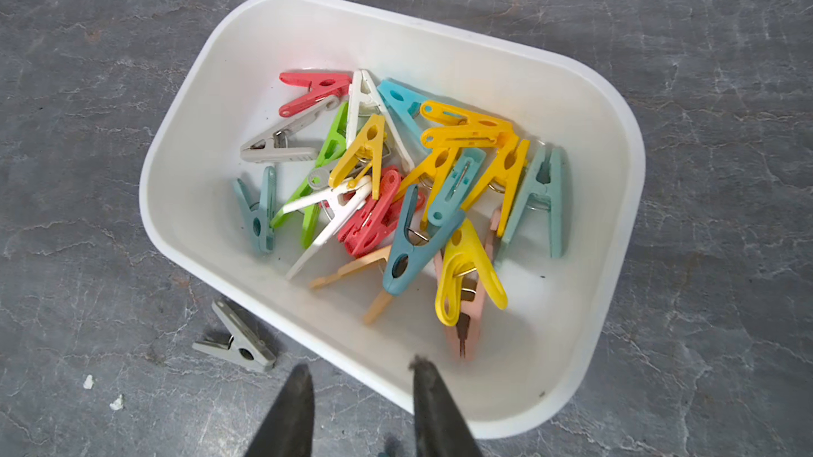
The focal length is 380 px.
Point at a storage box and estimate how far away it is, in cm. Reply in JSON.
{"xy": [288, 30], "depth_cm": 25.4}
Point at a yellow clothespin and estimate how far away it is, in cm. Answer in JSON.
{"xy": [465, 253], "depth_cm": 20.4}
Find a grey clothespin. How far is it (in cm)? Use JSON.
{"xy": [243, 352], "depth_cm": 23.9}
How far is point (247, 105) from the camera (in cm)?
27.4
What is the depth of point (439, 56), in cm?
21.6
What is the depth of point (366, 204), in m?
0.230
